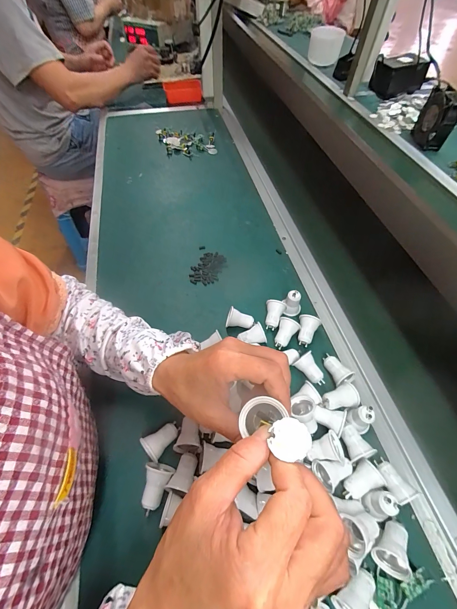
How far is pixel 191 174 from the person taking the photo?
0.694m

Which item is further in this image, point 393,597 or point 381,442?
point 381,442

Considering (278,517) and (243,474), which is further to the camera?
(243,474)

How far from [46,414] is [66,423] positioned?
24 mm

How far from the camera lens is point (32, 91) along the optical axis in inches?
34.56

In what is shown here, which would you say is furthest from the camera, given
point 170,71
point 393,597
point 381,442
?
point 170,71

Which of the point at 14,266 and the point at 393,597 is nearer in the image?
the point at 14,266

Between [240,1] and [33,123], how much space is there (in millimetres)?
1686

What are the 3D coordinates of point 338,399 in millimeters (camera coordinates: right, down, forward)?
(142, 123, 348)

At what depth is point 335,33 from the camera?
3.434ft

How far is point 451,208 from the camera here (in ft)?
2.072

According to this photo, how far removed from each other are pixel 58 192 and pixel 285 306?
46.96 inches

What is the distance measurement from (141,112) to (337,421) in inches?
41.34

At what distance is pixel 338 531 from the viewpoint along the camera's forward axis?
128mm

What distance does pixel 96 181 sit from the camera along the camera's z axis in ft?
2.157

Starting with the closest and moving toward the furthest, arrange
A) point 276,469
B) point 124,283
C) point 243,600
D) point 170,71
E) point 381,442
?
1. point 243,600
2. point 276,469
3. point 381,442
4. point 124,283
5. point 170,71

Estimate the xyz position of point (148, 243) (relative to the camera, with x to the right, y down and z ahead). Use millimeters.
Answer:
(-165, -126, 558)

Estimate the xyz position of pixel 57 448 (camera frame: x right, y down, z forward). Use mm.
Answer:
(-126, 106, 199)

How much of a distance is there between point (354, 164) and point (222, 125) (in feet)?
1.416

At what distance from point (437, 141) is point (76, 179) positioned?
4.197 ft

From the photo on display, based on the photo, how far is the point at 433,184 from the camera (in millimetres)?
683

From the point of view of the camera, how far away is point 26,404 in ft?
0.592

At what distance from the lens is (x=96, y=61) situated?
3.215ft
